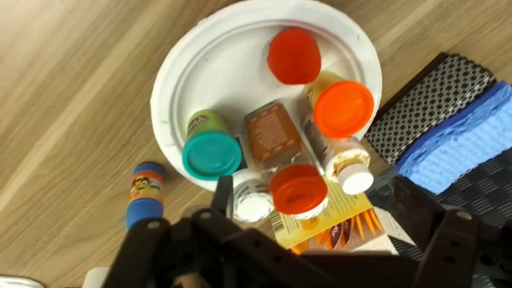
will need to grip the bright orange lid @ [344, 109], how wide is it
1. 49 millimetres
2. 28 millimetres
1
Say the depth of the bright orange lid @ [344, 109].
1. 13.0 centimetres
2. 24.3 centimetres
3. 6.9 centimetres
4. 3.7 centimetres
2
